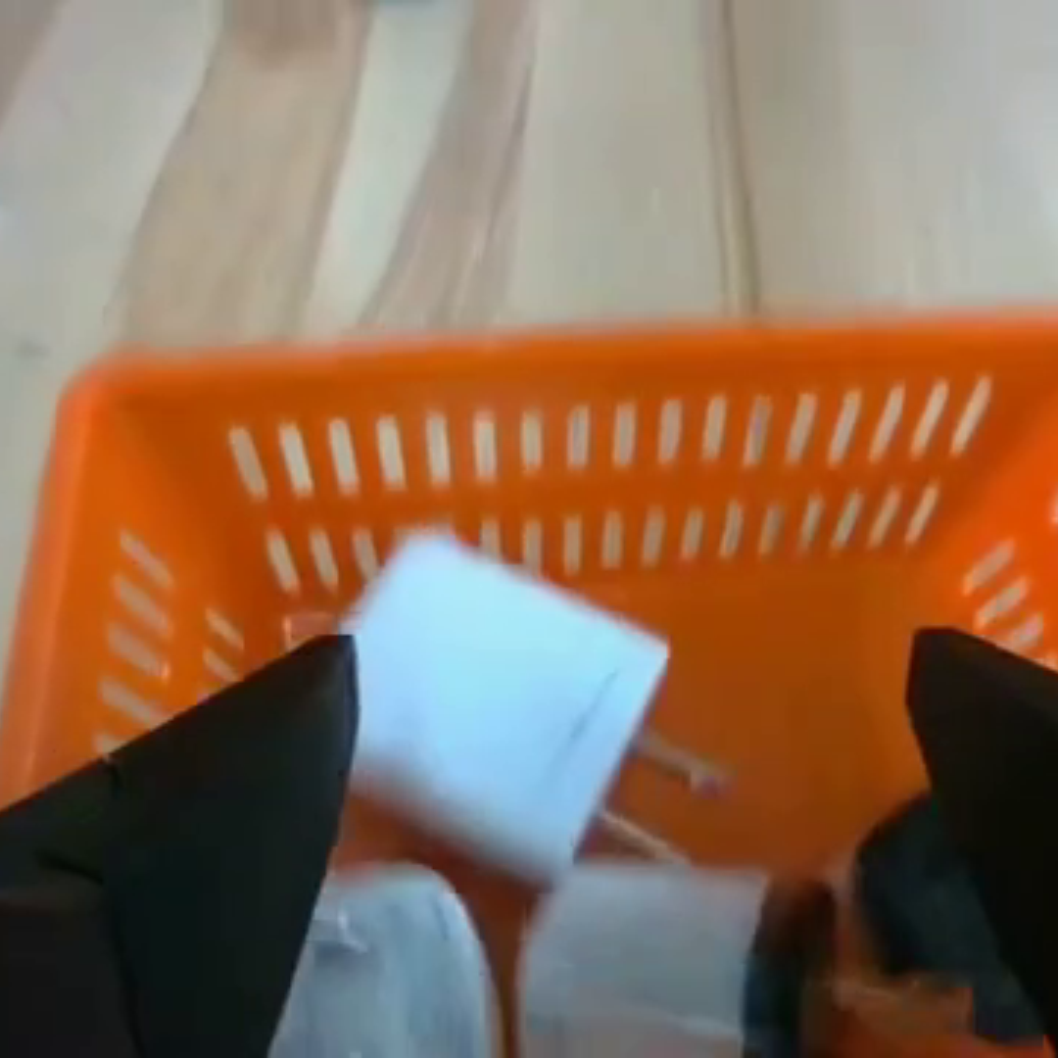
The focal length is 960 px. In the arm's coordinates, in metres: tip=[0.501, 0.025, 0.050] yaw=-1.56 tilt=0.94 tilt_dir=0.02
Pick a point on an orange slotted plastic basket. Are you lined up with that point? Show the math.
Orange slotted plastic basket: pixel (659, 559)
Spot straight below the gripper: (633, 819)
Gap right in the image ≈ 0.005 m
Gap up in the image ≈ 0.044 m
Image right, in the arm's axes = (cos(yaw), sin(yaw)) = (cos(-1.56), sin(-1.56)) = (0.011, -1.000)
Image up, in the arm's axes = (-sin(yaw), cos(yaw)) = (1.000, 0.011)
Move = gap right × image right + gap up × image up = 0.005 × (0.011, -1.000) + 0.044 × (1.000, 0.011) = (0.044, -0.005) m
Goal = tip + move = (0.501, 0.025) + (0.044, -0.005) = (0.545, 0.020) m
Distance to move = √(0.044² + (-0.005)²) = 0.044 m
Lined up (within 0.02 m)? 0.044 ≥ 0.02, so no
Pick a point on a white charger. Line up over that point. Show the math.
White charger: pixel (495, 706)
Spot straight below the gripper: (633, 819)
Gap right in the image ≈ -0.022 m
Gap up in the image ≈ 0.007 m
Image right, in the arm's axes = (cos(yaw), sin(yaw)) = (cos(-1.56), sin(-1.56)) = (0.011, -1.000)
Image up, in the arm's axes = (-sin(yaw), cos(yaw)) = (1.000, 0.011)
Move = gap right × image right + gap up × image up = -0.022 × (0.011, -1.000) + 0.007 × (1.000, 0.011) = (0.007, 0.022) m
Goal = tip + move = (0.501, 0.025) + (0.007, 0.022) = (0.508, 0.047) m
Distance to move = √(0.007² + 0.022²) = 0.023 m
Lined up to begin with (within 0.02 m)? 0.023 ≥ 0.02, so no
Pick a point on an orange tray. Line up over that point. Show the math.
Orange tray: pixel (633, 483)
Spot straight below the gripper: (633, 819)
Gap right in the image ≈ -0.001 m
Gap up in the image ≈ 0.045 m
Image right, in the arm's axes = (cos(yaw), sin(yaw)) = (cos(-1.56), sin(-1.56)) = (0.011, -1.000)
Image up, in the arm's axes = (-sin(yaw), cos(yaw)) = (1.000, 0.011)
Move = gap right × image right + gap up × image up = -0.001 × (0.011, -1.000) + 0.045 × (1.000, 0.011) = (0.045, 0.001) m
Goal = tip + move = (0.501, 0.025) + (0.045, 0.001) = (0.546, 0.026) m
Distance to move = √(0.045² + 0.001²) = 0.045 m
Lined up to begin with (within 0.02 m)? 0.045 ≥ 0.02, so no
